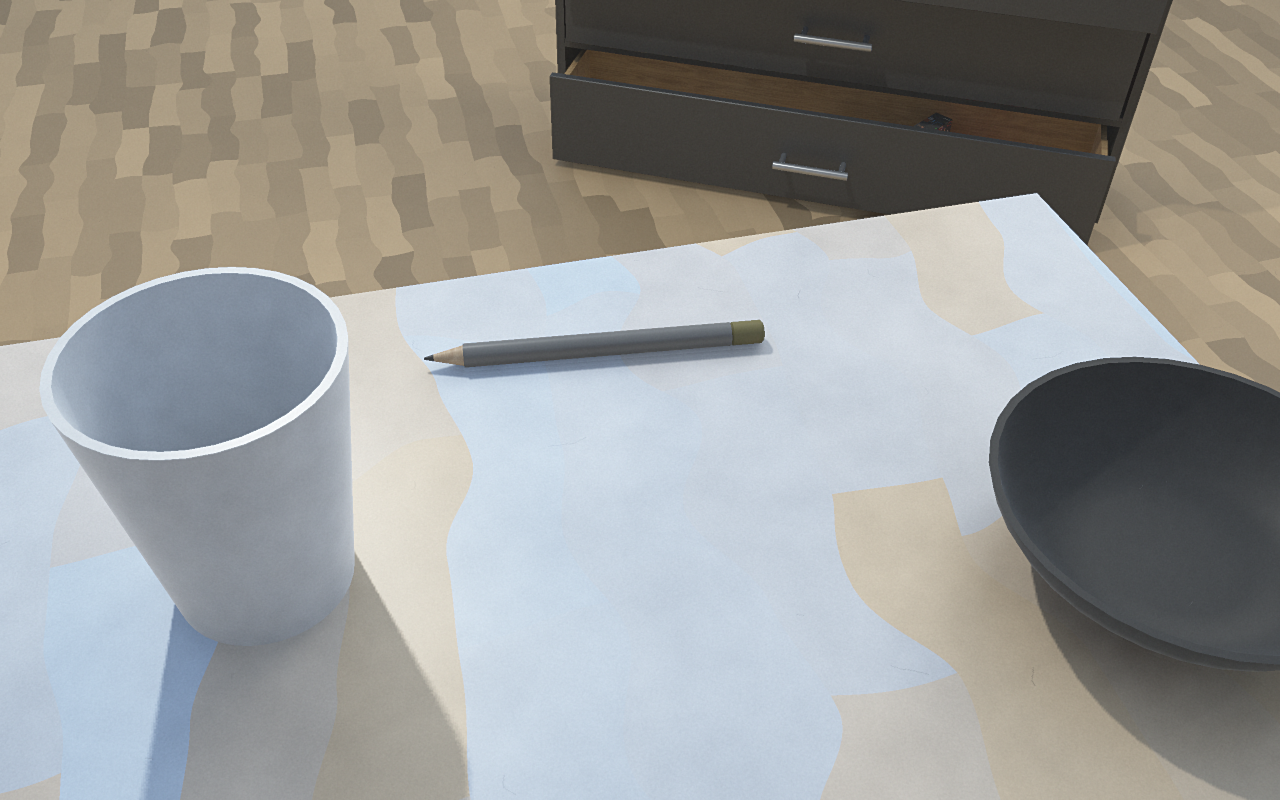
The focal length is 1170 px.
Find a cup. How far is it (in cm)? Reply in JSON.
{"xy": [210, 383], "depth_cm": 38.1}
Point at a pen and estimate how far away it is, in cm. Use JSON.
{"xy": [602, 344], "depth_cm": 47.9}
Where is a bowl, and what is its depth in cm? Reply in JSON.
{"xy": [1151, 503], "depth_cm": 42.4}
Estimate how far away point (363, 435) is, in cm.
44.9
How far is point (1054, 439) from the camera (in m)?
0.431
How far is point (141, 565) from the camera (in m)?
0.401
